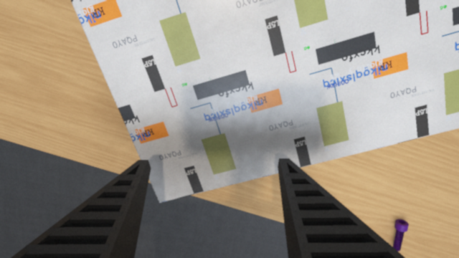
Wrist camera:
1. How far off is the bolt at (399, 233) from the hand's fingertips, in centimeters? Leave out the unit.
18.0
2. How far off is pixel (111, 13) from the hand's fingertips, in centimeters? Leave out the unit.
9.3
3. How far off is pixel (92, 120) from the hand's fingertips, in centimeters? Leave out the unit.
11.8
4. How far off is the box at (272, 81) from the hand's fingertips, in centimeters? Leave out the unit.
5.5
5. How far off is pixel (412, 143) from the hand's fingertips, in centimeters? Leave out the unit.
15.8
